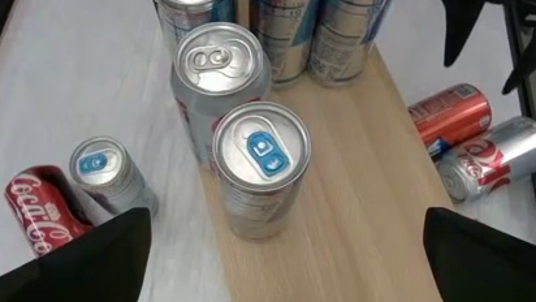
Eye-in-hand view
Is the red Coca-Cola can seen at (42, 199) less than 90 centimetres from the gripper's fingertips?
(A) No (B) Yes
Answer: (B)
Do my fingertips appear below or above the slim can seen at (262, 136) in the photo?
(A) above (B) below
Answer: (B)
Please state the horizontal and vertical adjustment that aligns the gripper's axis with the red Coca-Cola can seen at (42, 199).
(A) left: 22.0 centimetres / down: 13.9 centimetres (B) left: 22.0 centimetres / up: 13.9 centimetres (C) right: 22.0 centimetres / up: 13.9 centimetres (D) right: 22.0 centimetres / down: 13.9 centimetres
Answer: (A)
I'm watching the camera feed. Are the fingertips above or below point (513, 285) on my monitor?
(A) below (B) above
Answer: (B)
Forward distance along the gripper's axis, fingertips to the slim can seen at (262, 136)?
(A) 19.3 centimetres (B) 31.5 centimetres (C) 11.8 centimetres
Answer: (C)
